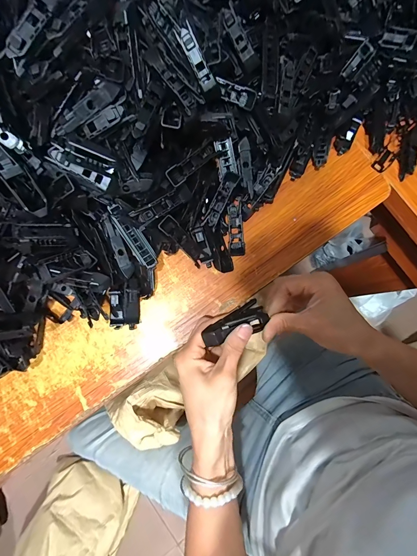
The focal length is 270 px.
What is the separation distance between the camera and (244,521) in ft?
1.19

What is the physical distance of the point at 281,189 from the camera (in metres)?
0.35

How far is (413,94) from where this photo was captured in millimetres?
339

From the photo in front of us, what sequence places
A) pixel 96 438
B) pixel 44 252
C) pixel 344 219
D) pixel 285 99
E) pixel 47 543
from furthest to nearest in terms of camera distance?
pixel 47 543
pixel 96 438
pixel 344 219
pixel 285 99
pixel 44 252

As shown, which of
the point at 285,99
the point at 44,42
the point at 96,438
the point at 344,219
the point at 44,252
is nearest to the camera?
the point at 44,42

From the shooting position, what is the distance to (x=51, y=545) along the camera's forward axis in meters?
0.66

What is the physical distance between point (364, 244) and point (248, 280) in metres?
0.74

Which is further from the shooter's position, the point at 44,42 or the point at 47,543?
the point at 47,543

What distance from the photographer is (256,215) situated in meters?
0.34

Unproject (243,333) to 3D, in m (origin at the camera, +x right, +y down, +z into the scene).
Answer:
(0.033, 0.053, 0.261)

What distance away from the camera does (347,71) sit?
32.9 cm

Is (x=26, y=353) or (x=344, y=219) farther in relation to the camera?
(x=344, y=219)

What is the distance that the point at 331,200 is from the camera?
34.5 cm

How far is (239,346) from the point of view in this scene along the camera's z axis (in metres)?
0.26

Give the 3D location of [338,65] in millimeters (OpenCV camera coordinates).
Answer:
(153, -252, 325)

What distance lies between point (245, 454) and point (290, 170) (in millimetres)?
398

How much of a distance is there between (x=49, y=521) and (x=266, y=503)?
679 millimetres

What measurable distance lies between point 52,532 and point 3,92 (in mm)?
922

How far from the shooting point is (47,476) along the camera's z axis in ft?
2.60

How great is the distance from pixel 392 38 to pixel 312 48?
0.348 feet

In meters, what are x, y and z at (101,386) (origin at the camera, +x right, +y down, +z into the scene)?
(-0.120, 0.121, 0.308)

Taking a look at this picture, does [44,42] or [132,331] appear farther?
[132,331]

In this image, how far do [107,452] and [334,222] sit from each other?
0.50m
